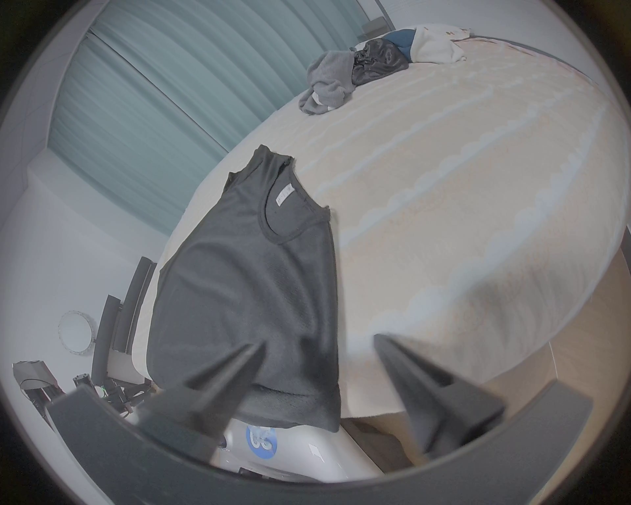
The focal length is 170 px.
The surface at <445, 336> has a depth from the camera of 73 millimeters.
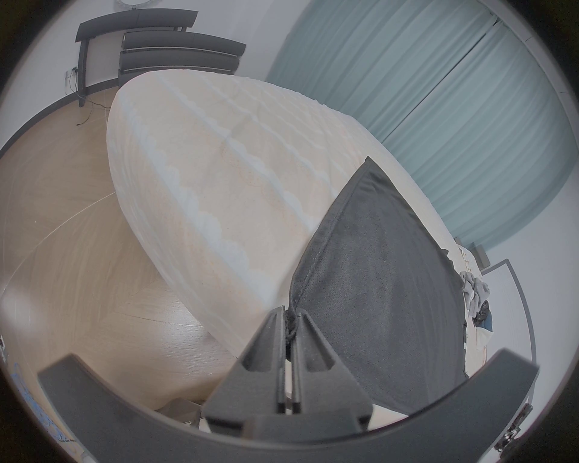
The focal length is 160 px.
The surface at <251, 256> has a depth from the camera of 108 millimeters.
